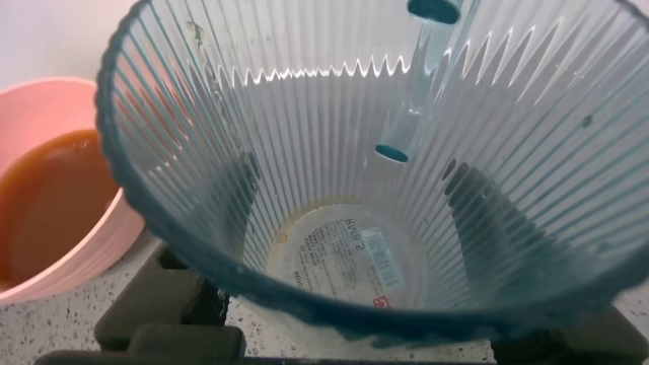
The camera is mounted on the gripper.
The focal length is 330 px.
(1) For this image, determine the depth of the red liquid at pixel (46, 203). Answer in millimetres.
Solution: 237
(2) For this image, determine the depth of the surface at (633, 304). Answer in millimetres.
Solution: 205
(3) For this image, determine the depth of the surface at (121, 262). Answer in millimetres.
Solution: 235
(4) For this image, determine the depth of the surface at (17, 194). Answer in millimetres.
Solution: 228
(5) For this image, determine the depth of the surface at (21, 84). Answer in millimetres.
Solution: 211
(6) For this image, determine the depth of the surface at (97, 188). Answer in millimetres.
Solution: 243
